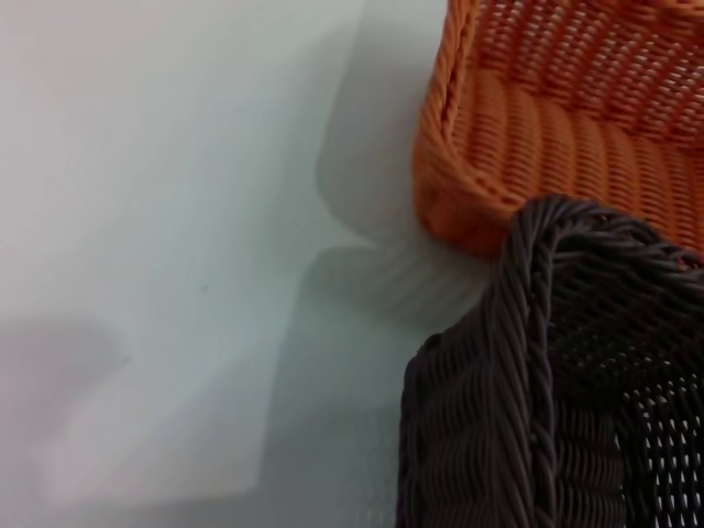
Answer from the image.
Question: What's the z-distance of point (252, 140) from the camera?
1: 22.2 cm
2: 12.9 cm
3: 38.1 cm
4: 7.5 cm
Answer: 3

Question: Tell me the distance between point (252, 140) and point (420, 276).
1: 7.9 cm
2: 12.3 cm
3: 3.3 cm
4: 5.1 cm
Answer: 2

Question: How much distance separates the camera from point (380, 146)?
1: 40.7 cm
2: 72.7 cm
Answer: 1

Question: Please report the distance between the lens and point (639, 81).
1: 27.1 cm
2: 45.5 cm
Answer: 2

Question: Who's farther from the camera here, point (420, 276) or point (172, 307)?
1: point (172, 307)
2: point (420, 276)
Answer: 2

Question: Find the distance between point (80, 84) and the camera.
1: 36.9 cm
2: 59.3 cm
Answer: 1

Question: what depth is point (606, 144) at
1: 79.8 cm
2: 45.4 cm
Answer: 2

